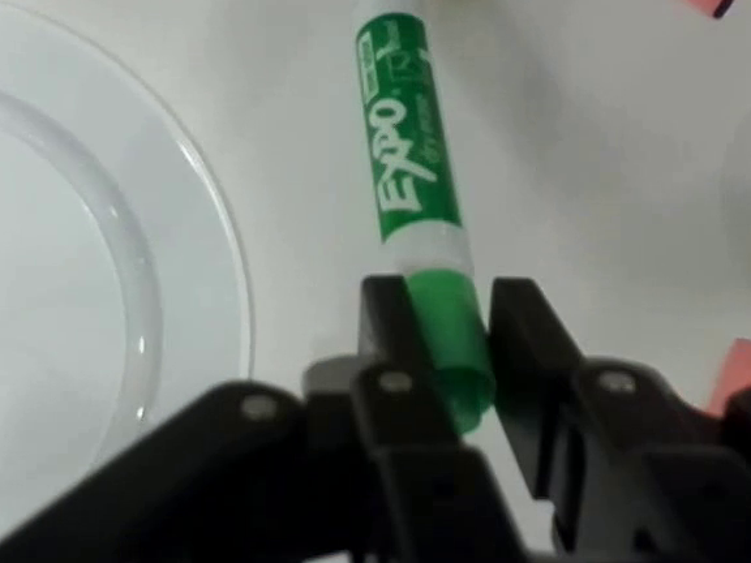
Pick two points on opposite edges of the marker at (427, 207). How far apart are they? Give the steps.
Physical size ≈ 1.6 cm
Edge pixels: (377, 218), (457, 202)
Size in pixels = √((457 - 377)² + (218 - 202)²) = 82 px
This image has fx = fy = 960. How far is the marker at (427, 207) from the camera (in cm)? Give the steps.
Depth = focal length × physical size / size in pixels = 960 × 1.6 / 82 = 18.7 cm
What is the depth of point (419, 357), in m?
0.137
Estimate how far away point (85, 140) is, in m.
0.253
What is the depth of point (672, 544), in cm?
9.2
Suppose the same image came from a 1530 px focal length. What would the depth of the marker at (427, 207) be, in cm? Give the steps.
Depth = focal length × physical size / size in pixels = 1530 × 1.6 / 82 = 29.9 cm
